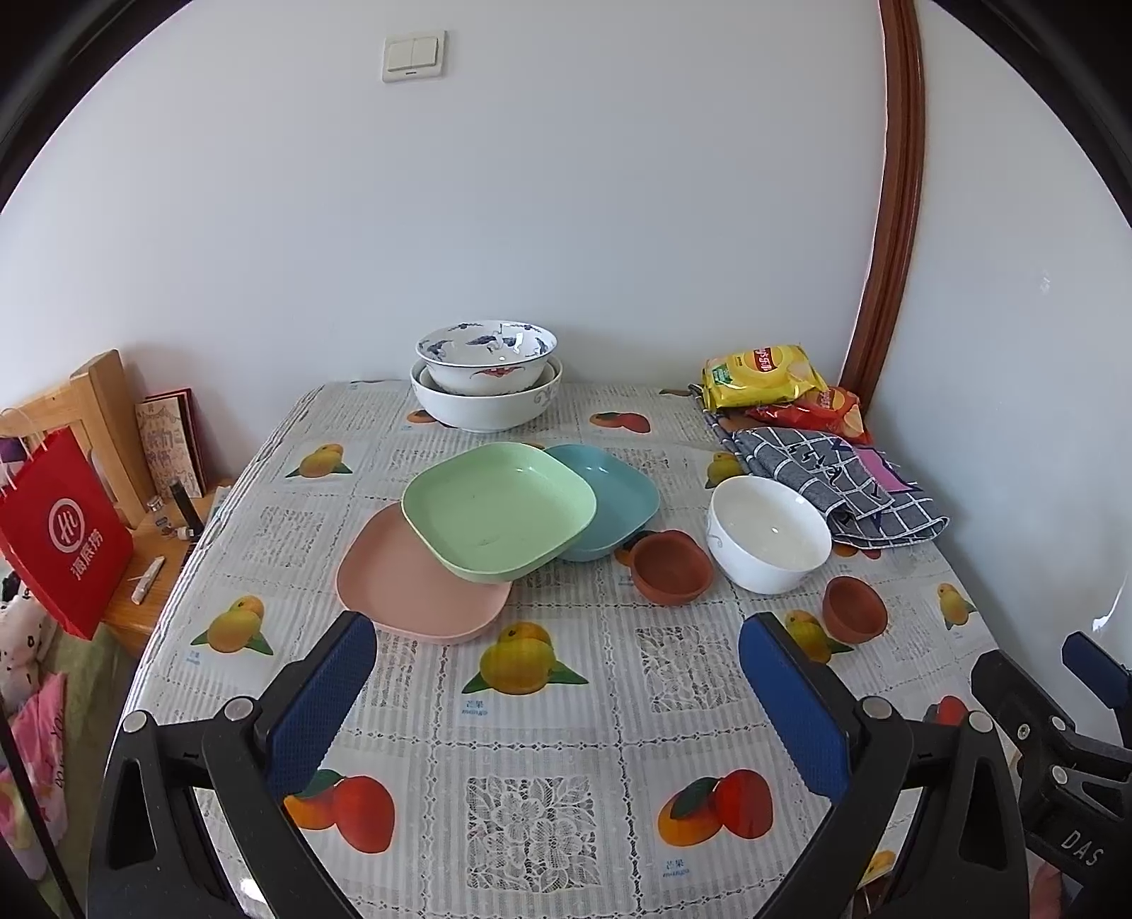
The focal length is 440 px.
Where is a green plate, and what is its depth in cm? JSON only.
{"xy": [501, 508], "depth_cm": 37.4}
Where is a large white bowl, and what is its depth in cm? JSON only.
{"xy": [768, 537], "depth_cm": 38.9}
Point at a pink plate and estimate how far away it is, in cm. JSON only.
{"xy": [390, 579], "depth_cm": 33.6}
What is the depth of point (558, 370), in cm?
54.6
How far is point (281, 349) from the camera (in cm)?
58.8
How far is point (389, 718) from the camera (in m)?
0.25
